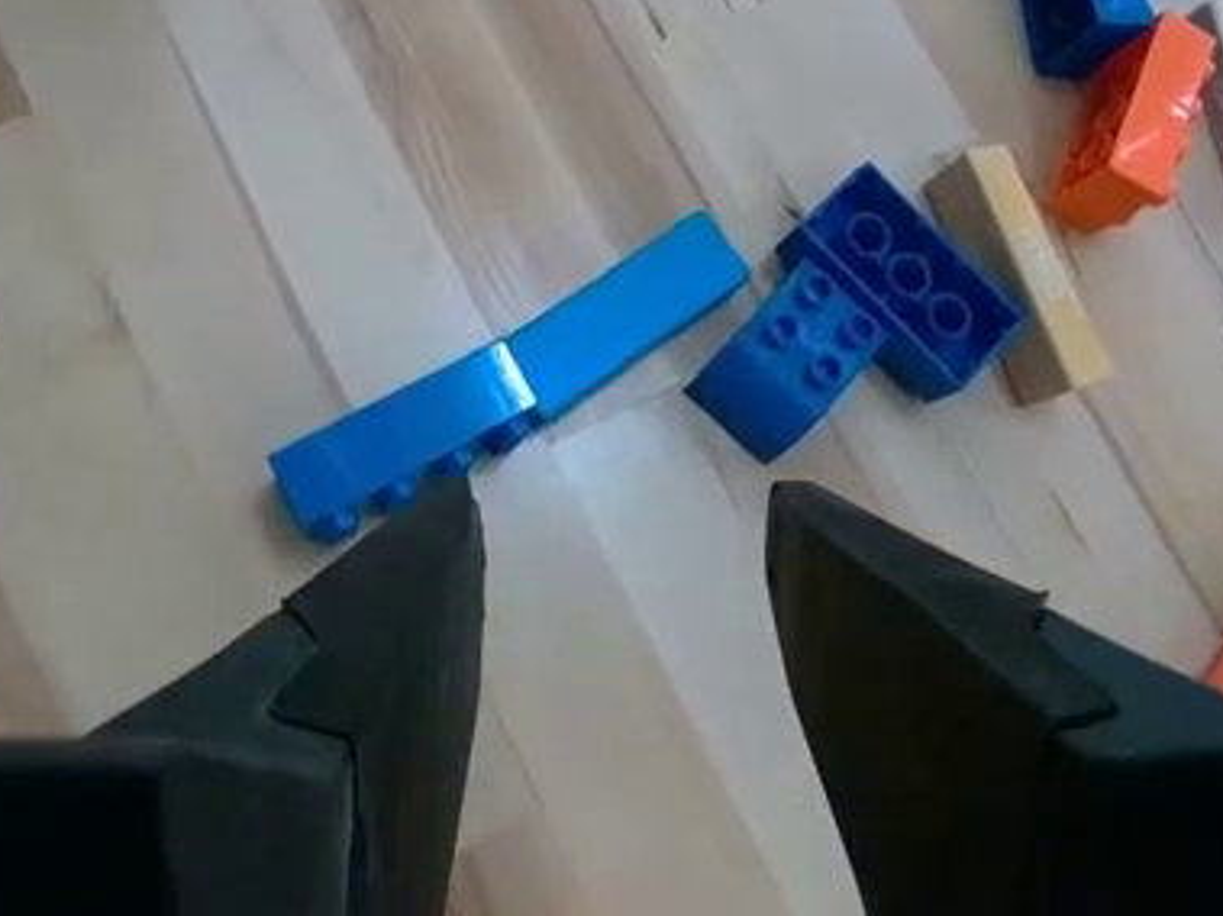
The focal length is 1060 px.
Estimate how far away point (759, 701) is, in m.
0.280
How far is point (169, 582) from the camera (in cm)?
26.4
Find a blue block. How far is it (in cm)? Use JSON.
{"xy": [1089, 14], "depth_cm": 32.6}
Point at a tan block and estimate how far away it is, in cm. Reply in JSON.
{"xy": [1053, 362], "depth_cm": 29.8}
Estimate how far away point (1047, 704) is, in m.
0.060
